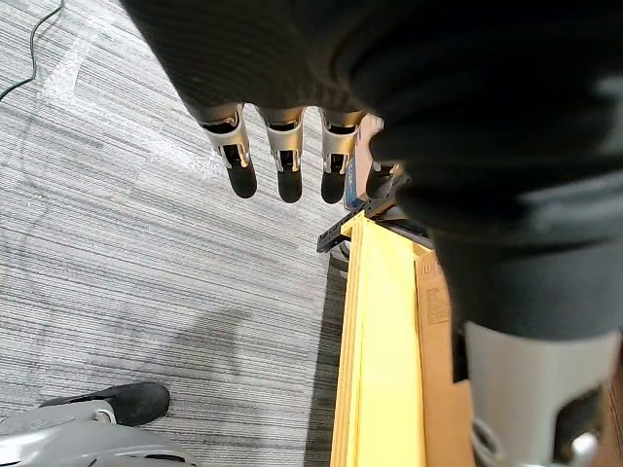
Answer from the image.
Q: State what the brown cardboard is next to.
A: The brown cardboard is next to a bright yellow surface.
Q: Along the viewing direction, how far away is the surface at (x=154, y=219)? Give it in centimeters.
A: About 62.6cm
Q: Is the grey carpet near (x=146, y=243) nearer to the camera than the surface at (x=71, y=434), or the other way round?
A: The surface at (x=71, y=434)
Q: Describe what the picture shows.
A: A robot hand with black-tipped metal fingers reaches over a streaky grey carpet, beside a yellow surface and brown cardboard, with a black-and-silver part at the lower left.
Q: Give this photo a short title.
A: Robot hand above a carpeted floor
